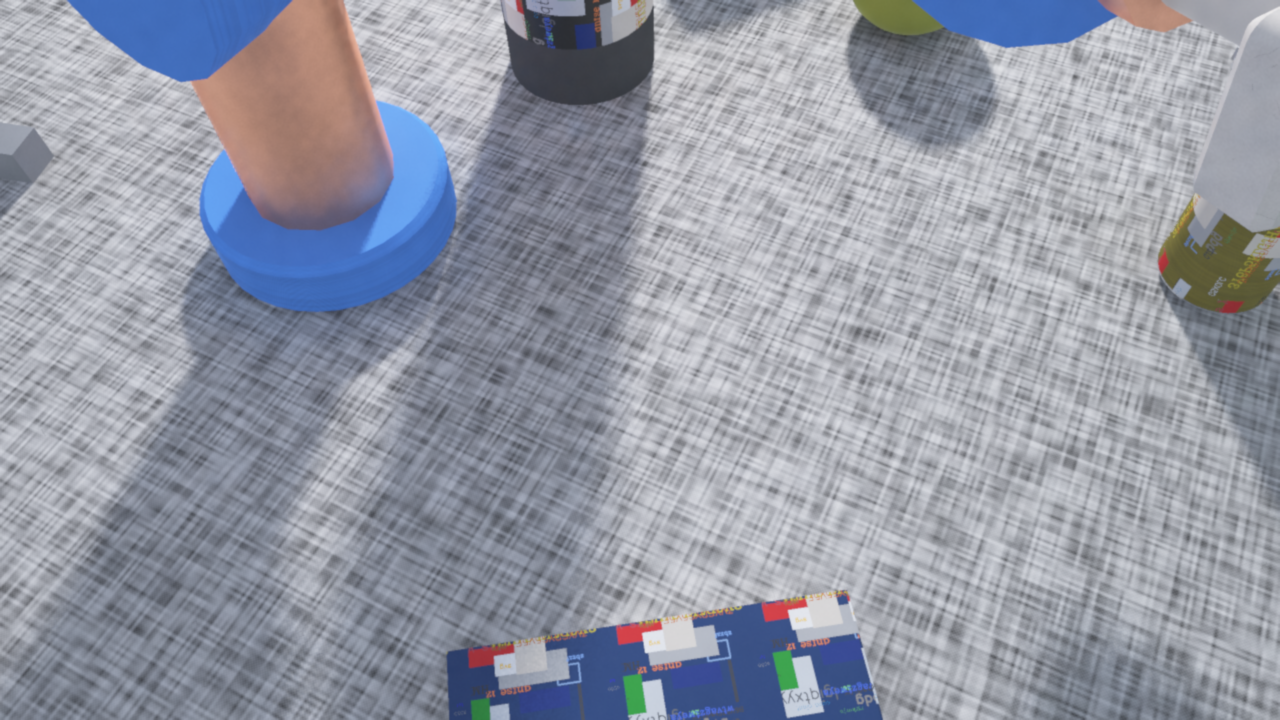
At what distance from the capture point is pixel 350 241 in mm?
485

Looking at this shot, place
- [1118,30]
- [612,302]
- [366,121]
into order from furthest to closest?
[1118,30] → [612,302] → [366,121]

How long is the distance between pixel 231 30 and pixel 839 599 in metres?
0.312

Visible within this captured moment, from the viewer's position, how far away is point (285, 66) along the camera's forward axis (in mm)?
413

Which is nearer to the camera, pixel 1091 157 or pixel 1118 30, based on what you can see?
pixel 1091 157

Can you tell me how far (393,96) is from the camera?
594 mm

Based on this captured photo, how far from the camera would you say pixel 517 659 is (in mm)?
377

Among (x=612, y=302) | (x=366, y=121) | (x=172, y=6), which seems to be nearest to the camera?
(x=172, y=6)

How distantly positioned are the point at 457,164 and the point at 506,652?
11.47 inches

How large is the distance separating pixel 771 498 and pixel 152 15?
0.312 meters

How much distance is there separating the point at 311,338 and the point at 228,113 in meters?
0.117

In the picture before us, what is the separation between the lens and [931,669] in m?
0.396

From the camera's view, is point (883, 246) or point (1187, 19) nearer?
point (1187, 19)

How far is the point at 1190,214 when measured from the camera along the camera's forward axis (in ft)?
1.538

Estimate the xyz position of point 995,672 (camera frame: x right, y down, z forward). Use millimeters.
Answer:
(141, 124, 395)

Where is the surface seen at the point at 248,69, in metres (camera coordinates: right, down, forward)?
(-0.160, -0.119, 0.407)

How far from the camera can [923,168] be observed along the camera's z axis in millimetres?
549

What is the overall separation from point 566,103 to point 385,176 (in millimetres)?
134

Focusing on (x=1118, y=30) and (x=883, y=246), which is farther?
(x=1118, y=30)

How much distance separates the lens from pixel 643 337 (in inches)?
19.31

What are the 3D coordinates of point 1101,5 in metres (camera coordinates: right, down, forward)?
(0.153, -0.118, 0.331)

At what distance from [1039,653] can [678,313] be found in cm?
22.2

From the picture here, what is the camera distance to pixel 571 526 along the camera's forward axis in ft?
1.428
